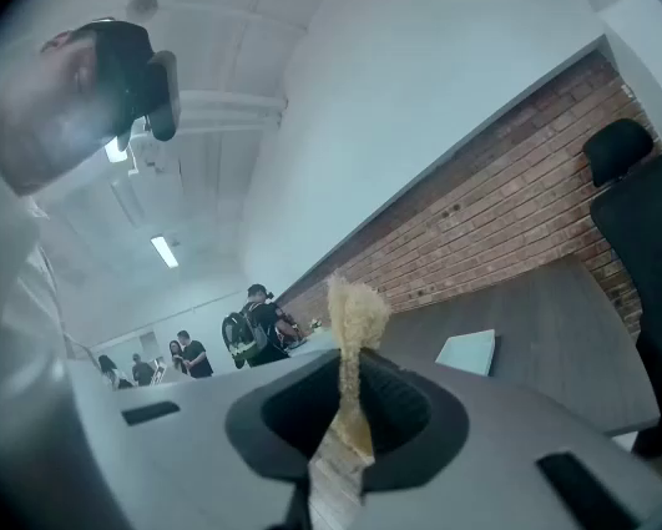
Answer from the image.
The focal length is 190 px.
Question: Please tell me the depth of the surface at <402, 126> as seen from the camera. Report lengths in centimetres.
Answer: 75.5 centimetres

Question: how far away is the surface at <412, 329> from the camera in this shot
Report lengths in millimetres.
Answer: 875 millimetres

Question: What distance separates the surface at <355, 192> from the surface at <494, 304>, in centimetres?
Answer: 95.9 centimetres

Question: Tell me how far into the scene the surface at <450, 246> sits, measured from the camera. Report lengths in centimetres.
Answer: 88.4 centimetres

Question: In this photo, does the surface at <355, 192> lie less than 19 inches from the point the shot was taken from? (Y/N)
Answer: N

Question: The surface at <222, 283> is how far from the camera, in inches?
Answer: 162.4 inches

